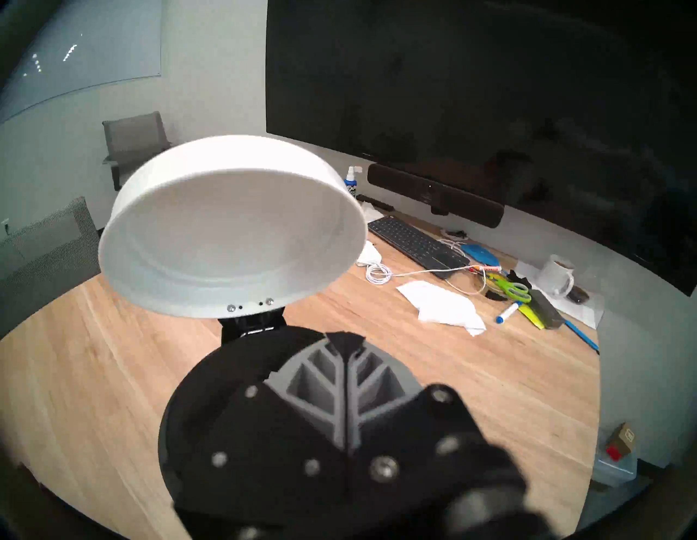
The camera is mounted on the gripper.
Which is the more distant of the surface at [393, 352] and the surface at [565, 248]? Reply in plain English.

The surface at [565, 248] lies farther out.

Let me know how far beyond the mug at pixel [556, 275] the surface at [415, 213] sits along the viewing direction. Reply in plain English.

362 millimeters farther.

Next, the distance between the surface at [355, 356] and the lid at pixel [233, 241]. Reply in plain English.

Just about 154 millimeters.

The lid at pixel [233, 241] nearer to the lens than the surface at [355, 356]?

No.

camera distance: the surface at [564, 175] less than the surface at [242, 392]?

No.

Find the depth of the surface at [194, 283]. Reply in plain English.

222 millimeters from the camera.

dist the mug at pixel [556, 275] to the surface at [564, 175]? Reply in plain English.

I get 287 millimeters.

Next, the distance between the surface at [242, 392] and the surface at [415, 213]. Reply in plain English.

Estimated: 1069 millimeters.

